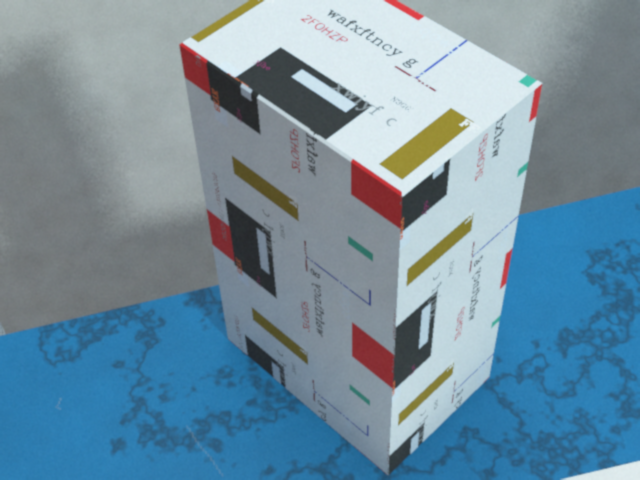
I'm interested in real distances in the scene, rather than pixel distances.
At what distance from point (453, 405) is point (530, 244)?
98 mm

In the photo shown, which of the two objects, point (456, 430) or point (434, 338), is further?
point (456, 430)

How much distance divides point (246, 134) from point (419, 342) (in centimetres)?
9.2

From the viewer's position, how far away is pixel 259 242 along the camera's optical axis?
0.371 metres

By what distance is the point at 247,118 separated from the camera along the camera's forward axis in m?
0.324

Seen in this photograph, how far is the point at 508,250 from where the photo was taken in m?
0.371

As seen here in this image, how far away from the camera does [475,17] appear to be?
75.0 cm

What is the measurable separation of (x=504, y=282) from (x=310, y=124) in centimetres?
12.0

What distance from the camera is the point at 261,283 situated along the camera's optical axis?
1.283ft

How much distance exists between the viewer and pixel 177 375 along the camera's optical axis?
0.443 m

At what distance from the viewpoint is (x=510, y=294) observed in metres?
0.466

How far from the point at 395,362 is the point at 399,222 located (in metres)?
0.072

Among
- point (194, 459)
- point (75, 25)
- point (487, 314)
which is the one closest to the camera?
point (487, 314)

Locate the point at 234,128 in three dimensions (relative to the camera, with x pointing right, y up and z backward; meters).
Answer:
(-0.027, 0.035, -0.334)

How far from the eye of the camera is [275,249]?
36.5 centimetres

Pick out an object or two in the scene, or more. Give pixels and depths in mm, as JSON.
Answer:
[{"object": "box", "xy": [360, 205], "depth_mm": 304}]

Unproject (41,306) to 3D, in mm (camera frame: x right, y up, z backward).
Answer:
(-227, -54, -858)

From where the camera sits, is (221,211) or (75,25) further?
(75,25)
